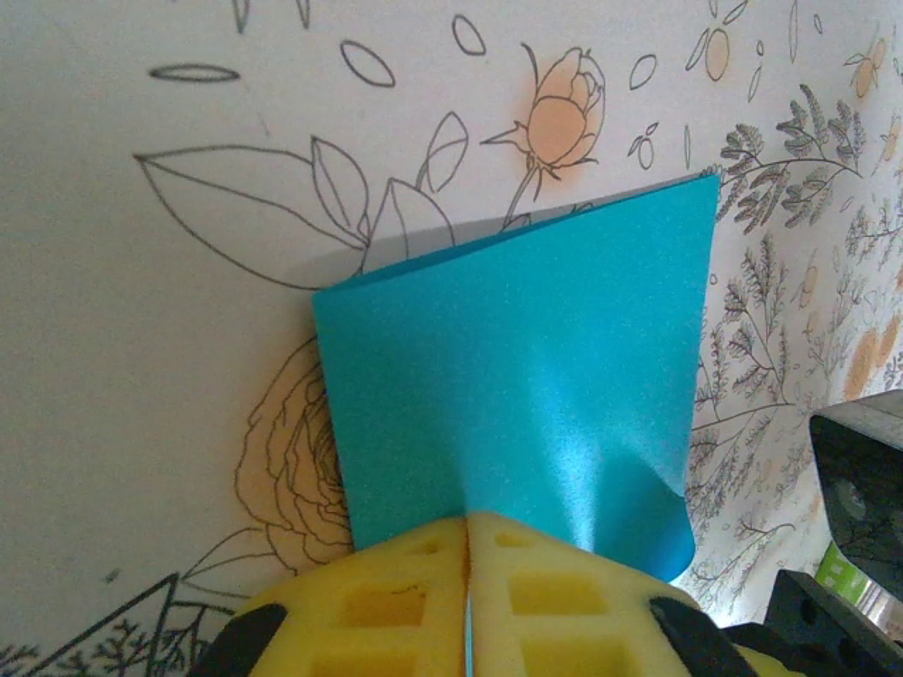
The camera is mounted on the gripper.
- 2cm forward along the gripper axis — would that still leave it short of the blue paper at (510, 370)?
- No
- Move the end effector until it points at the blue paper — how far in each direction, sideways and vertical? Answer in cm.
- Slide 1cm to the right and 3cm up.
